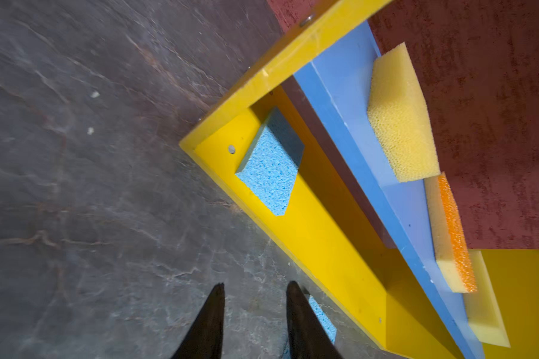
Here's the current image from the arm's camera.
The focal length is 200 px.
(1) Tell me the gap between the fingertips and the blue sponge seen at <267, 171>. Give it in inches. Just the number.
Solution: 6.2
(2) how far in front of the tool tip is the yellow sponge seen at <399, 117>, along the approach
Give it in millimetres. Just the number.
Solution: 79
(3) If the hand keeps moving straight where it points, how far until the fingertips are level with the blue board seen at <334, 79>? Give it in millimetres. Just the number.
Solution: 68
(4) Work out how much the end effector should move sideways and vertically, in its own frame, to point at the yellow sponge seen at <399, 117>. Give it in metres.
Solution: right by 0.100, then up by 0.060
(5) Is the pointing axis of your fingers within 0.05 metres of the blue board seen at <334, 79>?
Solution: no
